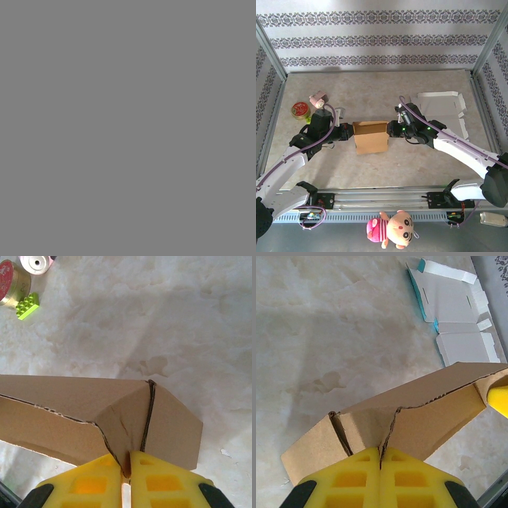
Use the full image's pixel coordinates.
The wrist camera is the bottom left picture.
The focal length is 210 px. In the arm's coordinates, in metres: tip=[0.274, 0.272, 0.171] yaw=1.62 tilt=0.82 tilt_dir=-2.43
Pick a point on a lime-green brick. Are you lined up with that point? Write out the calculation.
Lime-green brick: pixel (27, 307)
Where the gripper would land if lowered vertically: (169, 448)
Offset right in the image: about -0.331 m
Offset up in the image: about 0.251 m
Image right, in the arm's axes = (cos(yaw), sin(yaw)) = (cos(1.62), sin(1.62)) = (-0.049, 0.999)
Image up, in the arm's axes = (-sin(yaw), cos(yaw)) = (-0.999, -0.049)
Move = offset right * image right + offset up * image up = -0.331 * (-0.049, 0.999) + 0.251 * (-0.999, -0.049) = (-0.235, -0.343) m
New position = tip + move = (0.274, 0.272) + (-0.235, -0.343) = (0.039, -0.071) m
Distance to move = sqrt((-0.235)^2 + (-0.343)^2) = 0.416 m
Lined up (within 0.02 m)? 0.416 >= 0.02, so no
